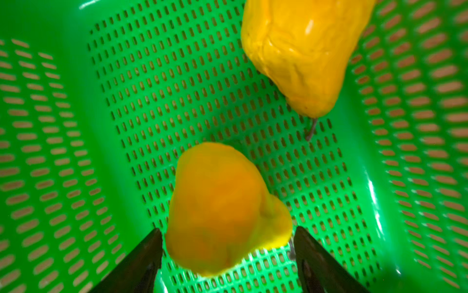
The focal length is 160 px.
Query: How much should the claw move across and up or down to aim at the orange-yellow pear at (301, 55)? A rough figure will do. Spell it out.
Result: right four centimetres / up nine centimetres
Query: Measured only along the gripper's pointing direction, how far away from the fingertips is the orange-yellow pear at (301, 55)? A rough figure will do. Spell it out.
Result: three centimetres
